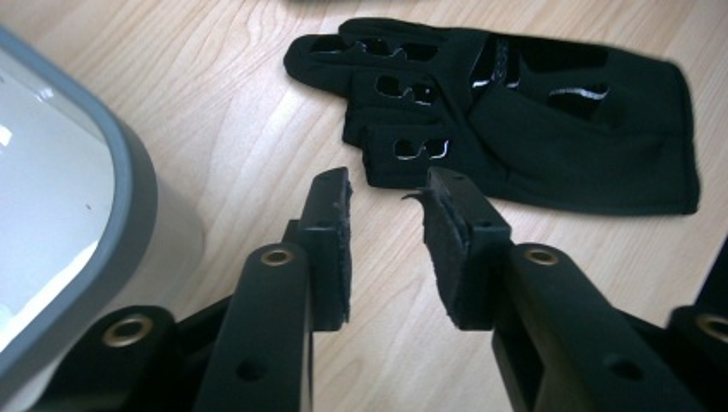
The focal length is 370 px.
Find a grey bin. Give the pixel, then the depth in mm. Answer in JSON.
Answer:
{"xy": [129, 172], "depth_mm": 93}

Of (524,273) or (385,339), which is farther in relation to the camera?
(385,339)

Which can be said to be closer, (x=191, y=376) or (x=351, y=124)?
(x=191, y=376)

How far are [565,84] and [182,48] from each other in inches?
8.11

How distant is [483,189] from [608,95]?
0.09m

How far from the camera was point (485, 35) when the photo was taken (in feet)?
0.67

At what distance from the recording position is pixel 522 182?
0.609 feet

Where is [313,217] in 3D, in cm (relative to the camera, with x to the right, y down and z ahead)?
(-1.2, 0.3, 8.7)

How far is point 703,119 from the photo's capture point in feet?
0.71

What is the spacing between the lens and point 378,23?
0.668 ft

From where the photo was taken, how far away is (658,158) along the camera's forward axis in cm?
19.6

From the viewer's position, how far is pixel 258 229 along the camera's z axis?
0.18m

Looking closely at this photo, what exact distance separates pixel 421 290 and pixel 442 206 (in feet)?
0.31

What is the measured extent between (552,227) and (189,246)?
17.7cm

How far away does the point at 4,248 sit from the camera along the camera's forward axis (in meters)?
0.17

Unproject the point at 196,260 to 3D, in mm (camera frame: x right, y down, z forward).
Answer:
(-78, 25, 172)

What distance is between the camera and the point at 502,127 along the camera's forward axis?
7.44 inches
